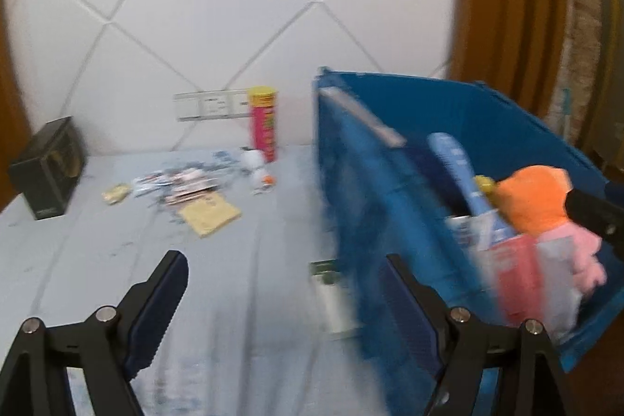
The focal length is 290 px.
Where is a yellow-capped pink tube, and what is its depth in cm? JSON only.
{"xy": [263, 128], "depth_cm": 73.2}
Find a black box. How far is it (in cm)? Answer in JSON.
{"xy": [47, 166], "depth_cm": 54.2}
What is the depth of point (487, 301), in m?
0.121
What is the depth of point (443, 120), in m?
0.582
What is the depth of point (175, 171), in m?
0.763
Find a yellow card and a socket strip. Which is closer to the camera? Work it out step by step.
Yellow card: at (211, 213), depth: about 60.9 cm
Socket strip: at (211, 105), depth: about 80.4 cm
Compare the depths: 60.9 < 80.4
Closer: yellow card
